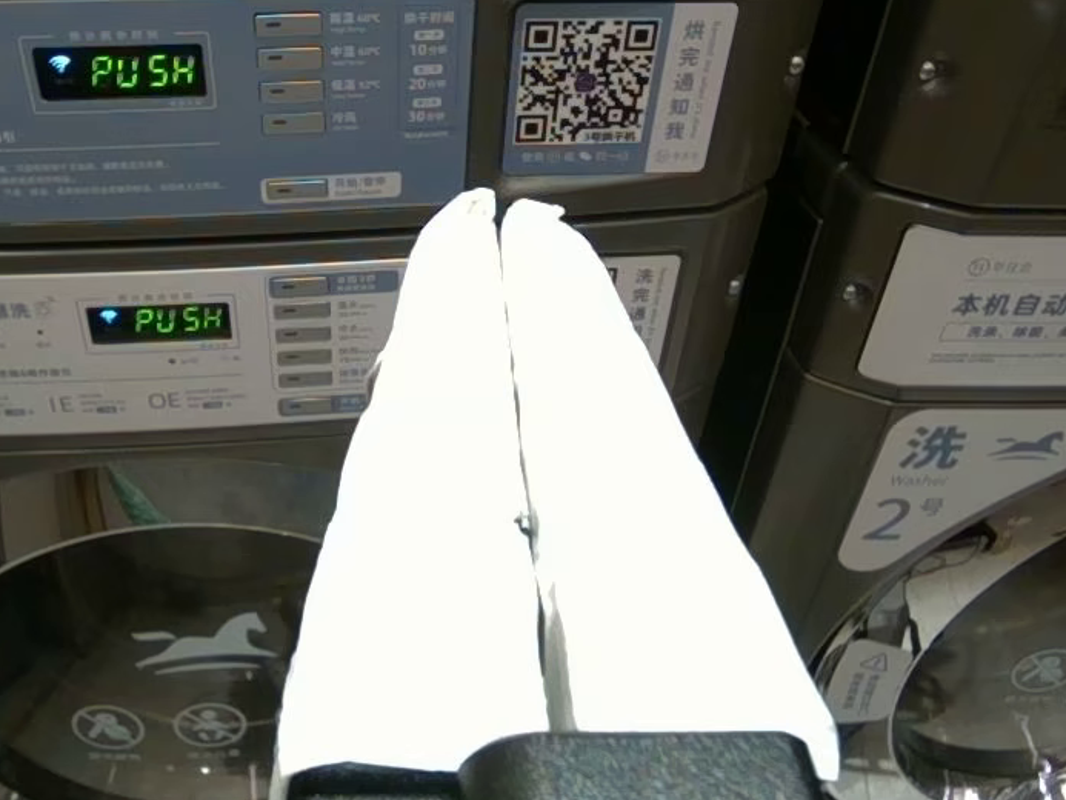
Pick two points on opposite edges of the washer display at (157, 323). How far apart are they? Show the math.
Physical size ≈ 7.1 cm
Opposite edges: (88, 326), (231, 321)
Size in the image = √((231 - 88)² + (326 - 321)²) = 143 px
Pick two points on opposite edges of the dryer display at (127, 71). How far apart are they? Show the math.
Physical size ≈ 7.0 cm
Opposite edges: (36, 74), (205, 70)
Size in the image = √((205 - 36)² + (74 - 70)²) = 169 px
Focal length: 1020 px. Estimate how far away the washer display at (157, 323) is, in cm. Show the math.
Distance from the camera = focal length · physical size / size in the image = 1020 · 7.1 / 143 = 50.6 cm
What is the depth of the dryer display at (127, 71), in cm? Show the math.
Distance from the camera = focal length · physical size / size in the image = 1020 · 7.0 / 169 = 42.2 cm
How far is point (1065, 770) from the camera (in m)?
0.87
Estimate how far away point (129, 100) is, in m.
0.43
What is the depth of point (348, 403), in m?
0.56
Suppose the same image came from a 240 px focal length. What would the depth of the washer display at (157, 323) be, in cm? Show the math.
Distance from the camera = focal length · physical size / size in the image = 240 · 7.1 / 143 = 11.9 cm
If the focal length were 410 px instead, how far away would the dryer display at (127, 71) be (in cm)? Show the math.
Distance from the camera = focal length · physical size / size in the image = 410 · 7.0 / 169 = 17.0 cm
